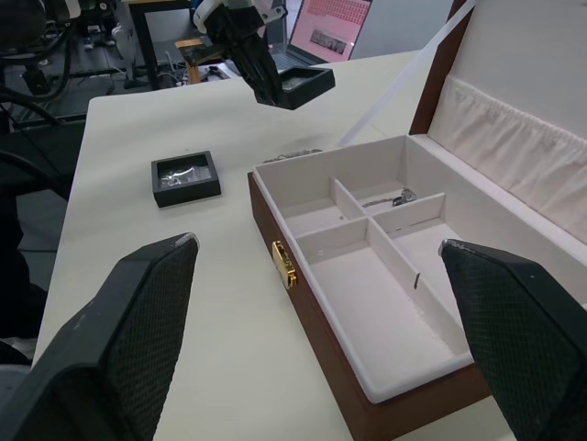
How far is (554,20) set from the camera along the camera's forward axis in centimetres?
24.5

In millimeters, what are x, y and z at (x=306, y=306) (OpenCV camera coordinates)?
(9, 55, 229)

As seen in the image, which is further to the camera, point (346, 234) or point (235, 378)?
point (346, 234)

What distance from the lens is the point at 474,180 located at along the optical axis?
295mm

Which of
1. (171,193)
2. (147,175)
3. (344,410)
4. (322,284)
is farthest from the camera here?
(147,175)

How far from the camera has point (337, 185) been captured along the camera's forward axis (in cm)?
34.5

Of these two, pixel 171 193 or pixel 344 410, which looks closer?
pixel 344 410

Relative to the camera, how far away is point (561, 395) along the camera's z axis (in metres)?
0.06

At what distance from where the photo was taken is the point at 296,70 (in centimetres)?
44.2

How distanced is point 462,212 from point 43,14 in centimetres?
40.4

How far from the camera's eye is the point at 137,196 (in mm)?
401

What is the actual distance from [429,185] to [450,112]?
7.0 centimetres

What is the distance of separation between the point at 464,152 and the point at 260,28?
231mm

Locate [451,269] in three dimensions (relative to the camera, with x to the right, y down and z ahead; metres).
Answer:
(0.044, 0.014, 0.098)

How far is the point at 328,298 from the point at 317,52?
42.33 inches

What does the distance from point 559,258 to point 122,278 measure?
0.26 m

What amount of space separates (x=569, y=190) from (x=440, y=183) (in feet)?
0.33

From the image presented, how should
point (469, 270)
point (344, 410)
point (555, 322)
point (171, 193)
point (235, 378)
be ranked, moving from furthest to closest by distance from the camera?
point (171, 193)
point (235, 378)
point (344, 410)
point (469, 270)
point (555, 322)

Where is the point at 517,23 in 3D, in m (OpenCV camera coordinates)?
(0.172, -0.150, 0.269)

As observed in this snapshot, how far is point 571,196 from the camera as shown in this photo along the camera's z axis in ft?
0.79

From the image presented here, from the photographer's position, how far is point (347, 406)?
7.67 inches

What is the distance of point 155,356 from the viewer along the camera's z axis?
0.07 metres

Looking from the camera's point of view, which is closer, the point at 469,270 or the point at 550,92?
the point at 469,270
